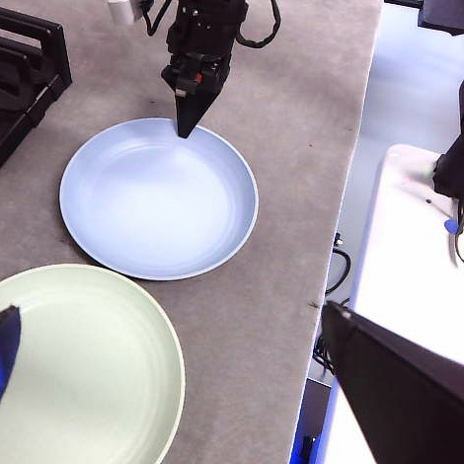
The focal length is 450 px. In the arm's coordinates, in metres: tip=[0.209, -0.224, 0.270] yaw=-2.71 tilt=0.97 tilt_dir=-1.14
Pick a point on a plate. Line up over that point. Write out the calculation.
Plate: pixel (159, 204)
Going straight down, the gripper lands at: (172, 458)
Offset right in the image ≈ -0.013 m
Offset up in the image ≈ 0.237 m
Image right, in the arm's axes = (cos(yaw), sin(yaw)) = (cos(-2.71), sin(-2.71)) = (-0.908, -0.418)
Image up, in the arm's axes = (-sin(yaw), cos(yaw)) = (0.418, -0.908)
Move = offset right × image right + offset up × image up = -0.013 × (-0.908, -0.418) + 0.237 × (0.418, -0.908) = (0.111, -0.210) m
Target = tip + move = (0.209, -0.224) + (0.111, -0.210) = (0.320, -0.434) m
Distance to move = √(0.111² + (-0.210)²) = 0.238 m
Lined up already (within 0.02 m)? 0.238 ≥ 0.02, so no
